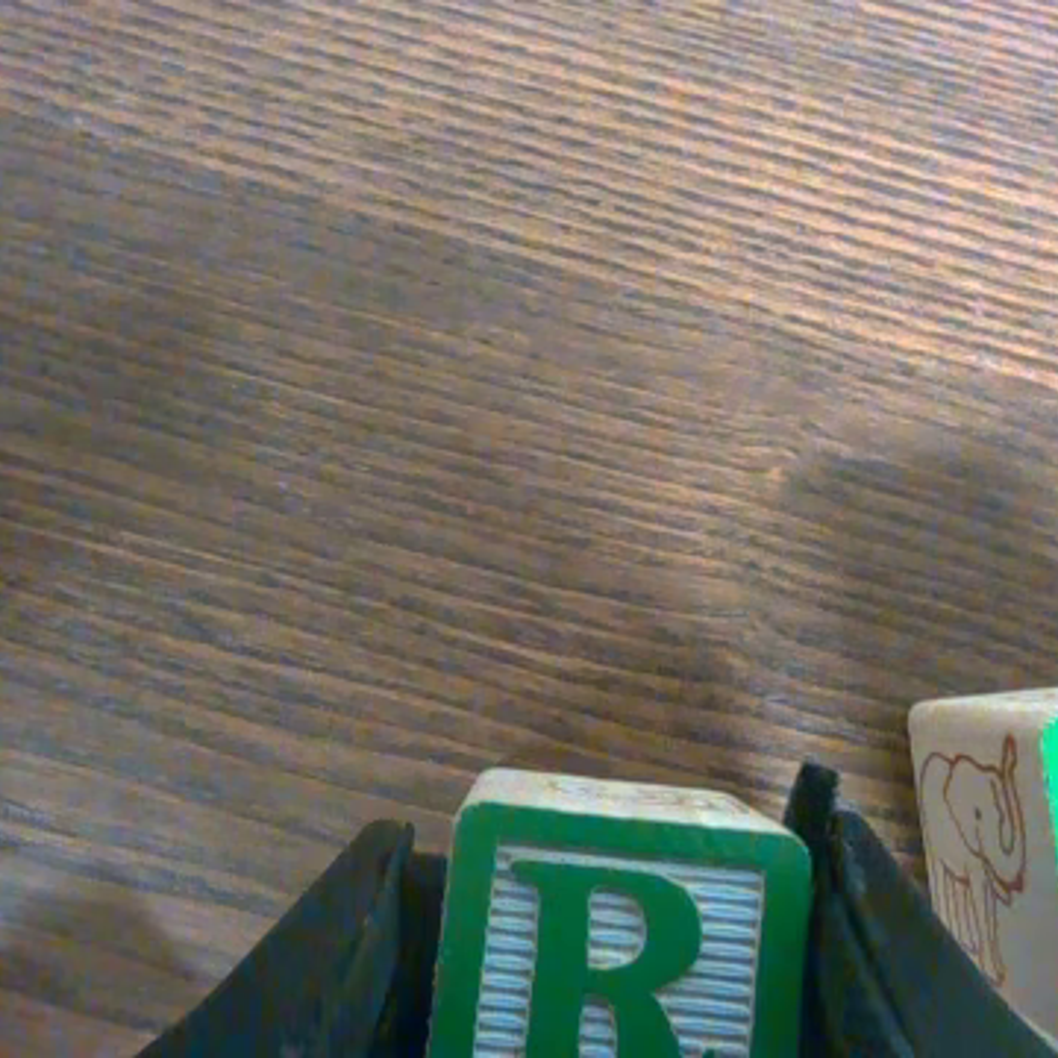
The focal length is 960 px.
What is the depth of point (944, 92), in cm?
13.3
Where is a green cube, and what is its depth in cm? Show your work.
Pixel: (630, 886)
Endpoints: (444, 911), (804, 941)
Apparent span = √((804 - 444)² + (941 - 911)²) = 361 px
Physical span ≈ 2.8 cm
Depth = focal length · physical span / apparent span = 960 · 2.8 / 361 = 7.4 cm
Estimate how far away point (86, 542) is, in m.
0.120
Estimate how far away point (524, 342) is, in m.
0.126
